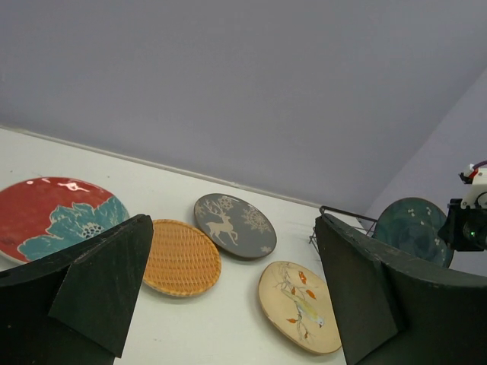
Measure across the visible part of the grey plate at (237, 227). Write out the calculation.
True span ≈ 21.0 cm
Edges: (194, 205), (275, 245)
Span in pixels = √((275 - 194)² + (245 - 205)²) = 90 px
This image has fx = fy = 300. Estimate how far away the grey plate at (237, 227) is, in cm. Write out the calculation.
Distance = focal length · true span / span in pixels = 300 · 21.0 / 90 = 70.0 cm
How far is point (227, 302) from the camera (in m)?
0.53
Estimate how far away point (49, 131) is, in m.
0.69
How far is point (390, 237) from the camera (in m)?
0.72
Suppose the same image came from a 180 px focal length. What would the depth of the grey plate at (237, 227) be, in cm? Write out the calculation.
Distance = focal length · true span / span in pixels = 180 · 21.0 / 90 = 42.0 cm
